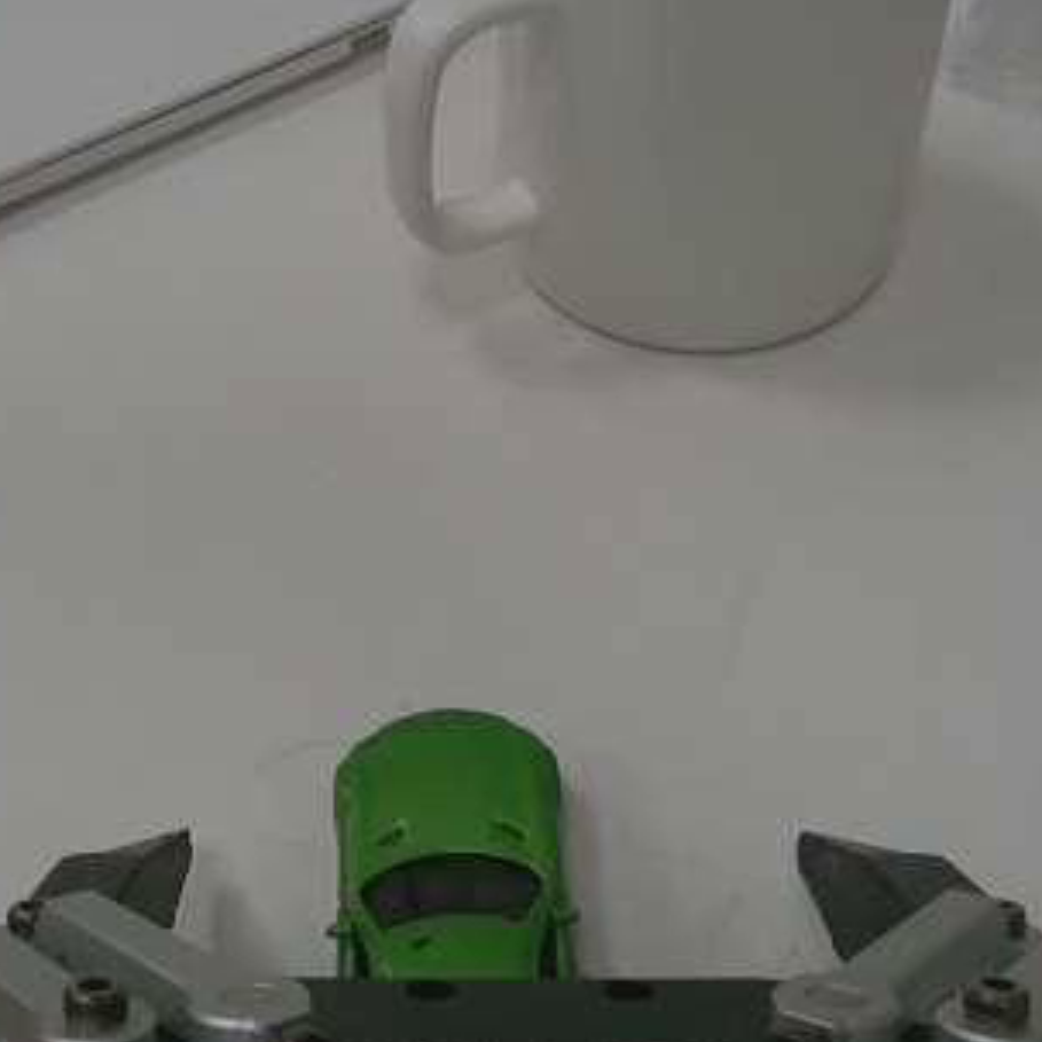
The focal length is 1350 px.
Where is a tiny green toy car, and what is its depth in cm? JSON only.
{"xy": [448, 840], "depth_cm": 21.1}
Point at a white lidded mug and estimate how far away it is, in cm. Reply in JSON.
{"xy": [727, 49], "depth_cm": 24.1}
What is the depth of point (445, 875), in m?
0.209
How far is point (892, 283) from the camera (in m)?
0.309
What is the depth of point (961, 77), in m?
0.348
